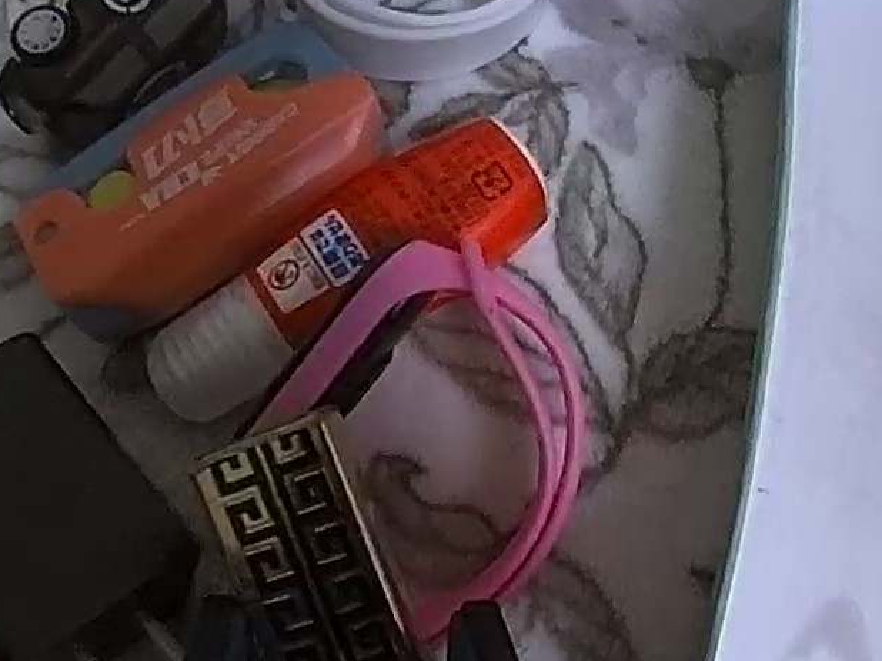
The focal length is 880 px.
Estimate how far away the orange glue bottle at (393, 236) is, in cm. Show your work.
Real size: about 7.6 cm
Opposite edges: (147, 371), (532, 160)
Size in the image = sqrt((532 - 147)^2 + (371 - 160)^2) = 439 px
Depth = focal length * real size / size in the image = 880 * 7.6 / 439 = 15.2 cm
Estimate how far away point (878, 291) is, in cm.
14.0
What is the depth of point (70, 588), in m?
0.121
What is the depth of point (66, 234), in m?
0.154
